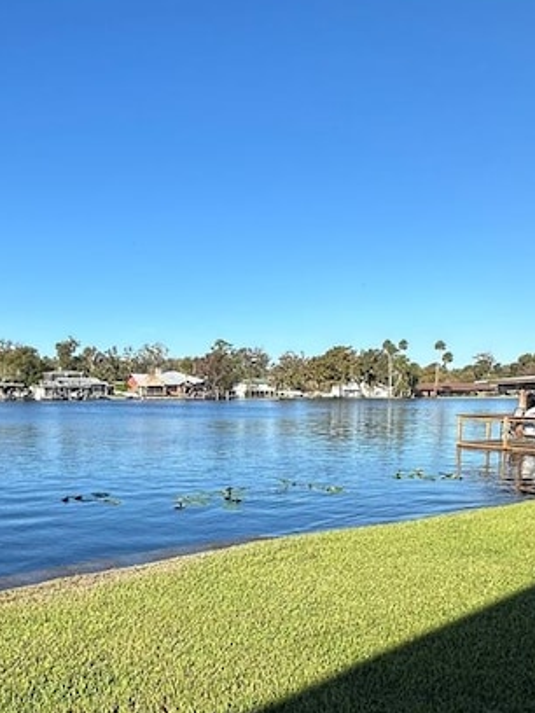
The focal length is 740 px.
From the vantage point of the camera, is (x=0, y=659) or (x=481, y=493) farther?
(x=481, y=493)

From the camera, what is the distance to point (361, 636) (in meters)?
5.24

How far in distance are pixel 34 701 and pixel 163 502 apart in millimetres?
14290

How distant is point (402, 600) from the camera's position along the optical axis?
250 inches

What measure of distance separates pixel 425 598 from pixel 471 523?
197 inches

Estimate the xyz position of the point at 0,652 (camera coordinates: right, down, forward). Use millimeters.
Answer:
(-1888, 2108, 4880)

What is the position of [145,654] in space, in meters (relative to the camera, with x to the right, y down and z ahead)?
(-0.84, 2.08, 4.85)

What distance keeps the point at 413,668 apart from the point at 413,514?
12918 mm

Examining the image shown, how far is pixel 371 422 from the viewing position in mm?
64488

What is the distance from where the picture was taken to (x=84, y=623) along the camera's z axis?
5.68 meters

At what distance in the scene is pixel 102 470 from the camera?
25.4m

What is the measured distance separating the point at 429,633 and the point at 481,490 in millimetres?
18281

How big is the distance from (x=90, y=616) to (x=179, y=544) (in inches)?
272

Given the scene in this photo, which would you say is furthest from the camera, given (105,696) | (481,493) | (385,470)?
(385,470)

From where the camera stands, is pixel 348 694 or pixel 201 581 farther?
pixel 201 581

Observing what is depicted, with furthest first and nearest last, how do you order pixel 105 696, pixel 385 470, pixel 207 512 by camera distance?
pixel 385 470
pixel 207 512
pixel 105 696

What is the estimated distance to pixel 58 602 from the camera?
6.63m

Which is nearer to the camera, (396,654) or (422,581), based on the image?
(396,654)

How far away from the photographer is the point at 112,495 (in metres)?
19.1

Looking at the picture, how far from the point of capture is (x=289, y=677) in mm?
4399

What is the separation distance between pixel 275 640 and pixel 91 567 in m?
5.83

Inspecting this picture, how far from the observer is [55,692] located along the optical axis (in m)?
4.12

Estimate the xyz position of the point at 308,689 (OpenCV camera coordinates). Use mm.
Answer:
(247, 1990, 4177)
